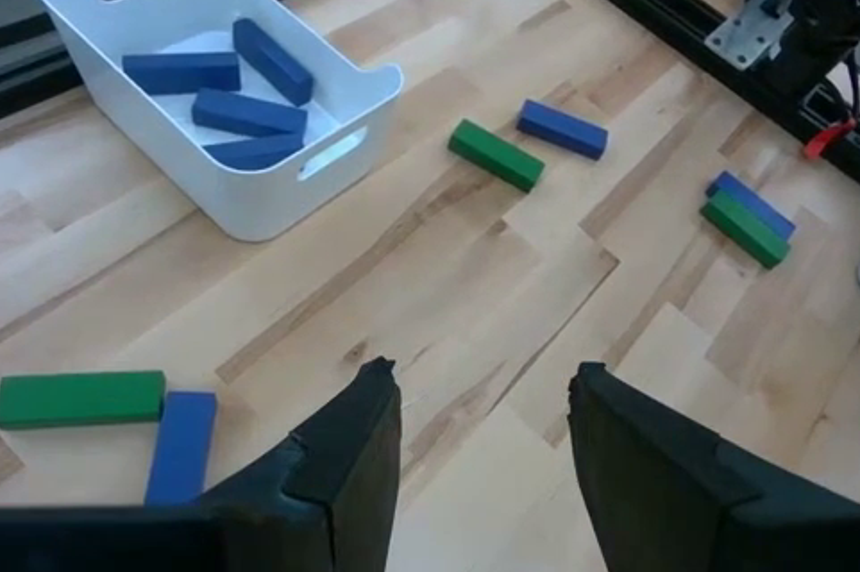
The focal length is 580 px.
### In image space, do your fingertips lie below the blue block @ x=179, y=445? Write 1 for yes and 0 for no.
0.

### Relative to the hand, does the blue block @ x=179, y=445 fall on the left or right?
Left.

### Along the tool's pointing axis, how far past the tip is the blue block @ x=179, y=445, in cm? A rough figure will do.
~15 cm.

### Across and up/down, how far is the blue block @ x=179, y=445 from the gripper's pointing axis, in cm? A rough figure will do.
Left: 14 cm, down: 12 cm.

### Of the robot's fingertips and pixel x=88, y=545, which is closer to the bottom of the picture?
Pixel x=88, y=545.

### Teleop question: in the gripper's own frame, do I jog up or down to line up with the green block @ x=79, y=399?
Down.

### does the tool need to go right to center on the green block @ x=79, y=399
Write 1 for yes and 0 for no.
0

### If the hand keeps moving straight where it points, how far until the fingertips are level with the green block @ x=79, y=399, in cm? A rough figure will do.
~16 cm.

